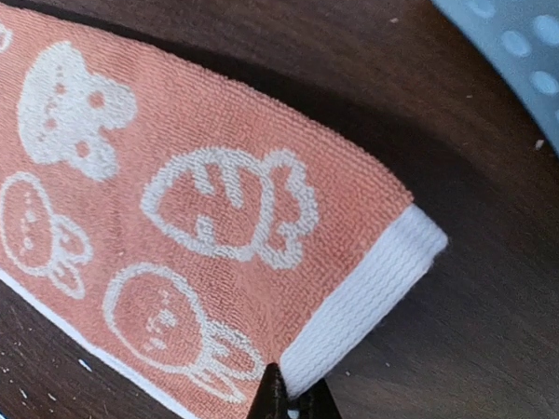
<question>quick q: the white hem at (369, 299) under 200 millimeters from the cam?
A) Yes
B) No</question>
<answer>A</answer>
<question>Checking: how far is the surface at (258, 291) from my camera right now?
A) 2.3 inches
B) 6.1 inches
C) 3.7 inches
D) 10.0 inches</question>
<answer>C</answer>
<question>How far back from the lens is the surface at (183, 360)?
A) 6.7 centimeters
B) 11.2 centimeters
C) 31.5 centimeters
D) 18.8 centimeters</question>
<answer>B</answer>
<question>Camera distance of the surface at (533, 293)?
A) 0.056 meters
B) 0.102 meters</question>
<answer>B</answer>
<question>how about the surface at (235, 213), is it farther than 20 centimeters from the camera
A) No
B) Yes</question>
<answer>A</answer>
